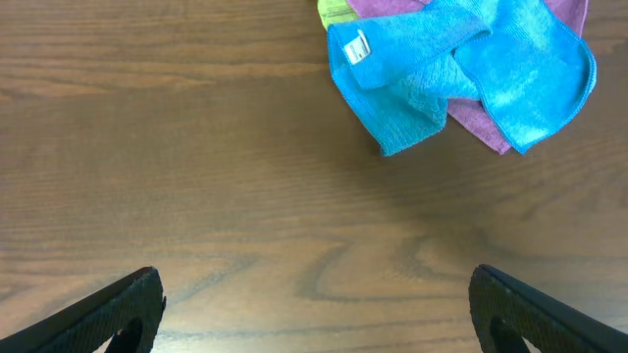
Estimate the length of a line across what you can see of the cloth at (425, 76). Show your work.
Actual size ≈ 26.1 cm
Edges: (333, 78), (594, 74)
Apparent size = √((594 − 333)² + (78 − 74)²) = 261 px
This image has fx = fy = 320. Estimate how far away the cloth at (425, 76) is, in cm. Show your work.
Distance = focal length × actual size / apparent size = 320 × 26.1 / 261 = 32.0 cm
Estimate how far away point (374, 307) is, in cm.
28.2
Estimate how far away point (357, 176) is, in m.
0.312
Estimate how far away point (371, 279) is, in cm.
28.7
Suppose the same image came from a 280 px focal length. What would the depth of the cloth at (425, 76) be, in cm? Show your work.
Distance = focal length × actual size / apparent size = 280 × 26.1 / 261 = 28.0 cm
